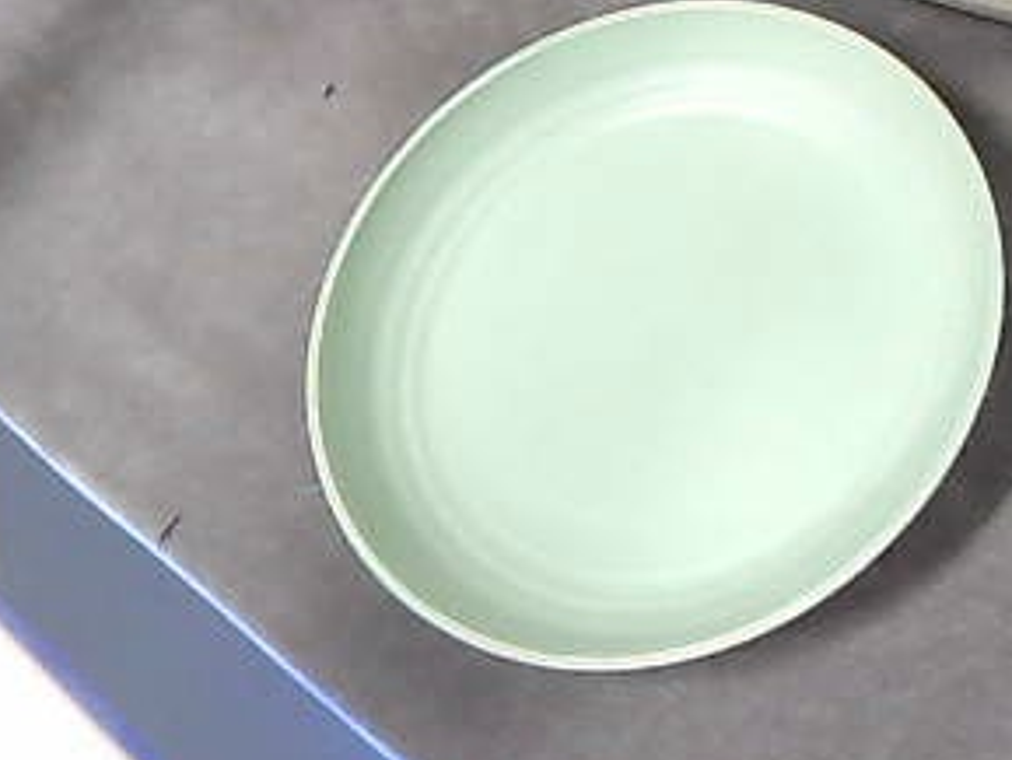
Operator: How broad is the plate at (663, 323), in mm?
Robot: About 196 mm
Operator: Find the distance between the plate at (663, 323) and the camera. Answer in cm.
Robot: About 44.5 cm
